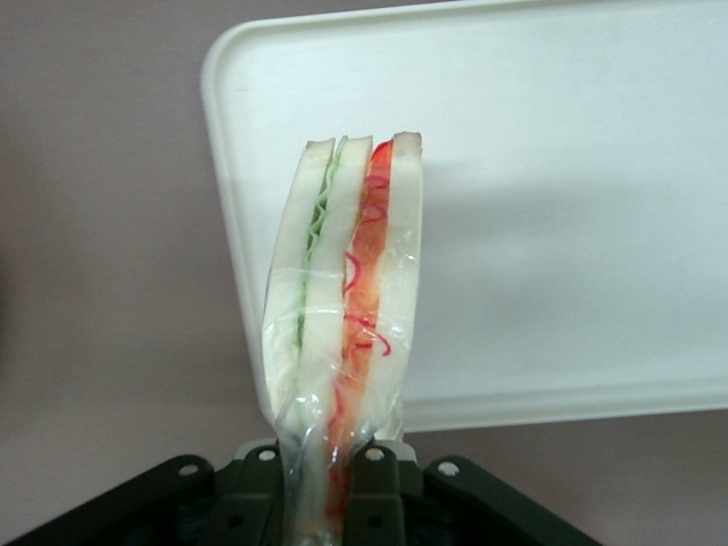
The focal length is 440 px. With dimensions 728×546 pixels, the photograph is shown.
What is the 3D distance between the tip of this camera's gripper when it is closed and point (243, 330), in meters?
0.158

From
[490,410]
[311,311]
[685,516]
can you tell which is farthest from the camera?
[685,516]

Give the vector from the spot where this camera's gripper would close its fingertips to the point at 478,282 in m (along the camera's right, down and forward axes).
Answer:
(0.085, -0.050, 0.126)

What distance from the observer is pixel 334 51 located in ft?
0.809

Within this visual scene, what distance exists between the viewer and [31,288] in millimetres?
294

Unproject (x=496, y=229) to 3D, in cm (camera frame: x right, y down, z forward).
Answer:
(8.2, -3.1, 27.8)

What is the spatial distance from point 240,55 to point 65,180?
0.135 metres

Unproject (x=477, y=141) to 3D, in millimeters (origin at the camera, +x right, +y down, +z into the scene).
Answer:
(65, -82, 261)

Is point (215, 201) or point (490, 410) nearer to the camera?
point (215, 201)

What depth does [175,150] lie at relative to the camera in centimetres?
26.6

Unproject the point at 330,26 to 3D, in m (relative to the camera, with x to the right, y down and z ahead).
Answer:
(-0.020, -0.139, 0.243)

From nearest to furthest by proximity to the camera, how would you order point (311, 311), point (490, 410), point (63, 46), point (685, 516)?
point (311, 311)
point (63, 46)
point (490, 410)
point (685, 516)

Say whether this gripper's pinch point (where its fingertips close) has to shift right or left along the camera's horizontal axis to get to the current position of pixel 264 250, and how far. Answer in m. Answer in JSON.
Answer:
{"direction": "left", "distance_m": 0.054}

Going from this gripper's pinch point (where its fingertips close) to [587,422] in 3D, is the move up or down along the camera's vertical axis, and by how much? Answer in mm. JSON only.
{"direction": "down", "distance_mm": 53}

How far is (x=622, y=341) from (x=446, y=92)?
20.6 cm

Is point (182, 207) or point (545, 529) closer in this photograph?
point (545, 529)

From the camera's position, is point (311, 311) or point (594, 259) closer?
point (311, 311)

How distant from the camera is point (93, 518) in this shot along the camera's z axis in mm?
92

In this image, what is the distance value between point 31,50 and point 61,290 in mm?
145

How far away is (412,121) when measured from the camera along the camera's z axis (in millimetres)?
258

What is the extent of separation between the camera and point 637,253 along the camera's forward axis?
28.3 centimetres

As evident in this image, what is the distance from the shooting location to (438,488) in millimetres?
104

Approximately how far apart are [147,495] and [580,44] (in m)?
0.287

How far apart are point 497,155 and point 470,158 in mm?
16

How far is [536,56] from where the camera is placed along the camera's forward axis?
247 mm

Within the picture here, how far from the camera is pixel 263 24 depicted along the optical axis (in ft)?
0.789
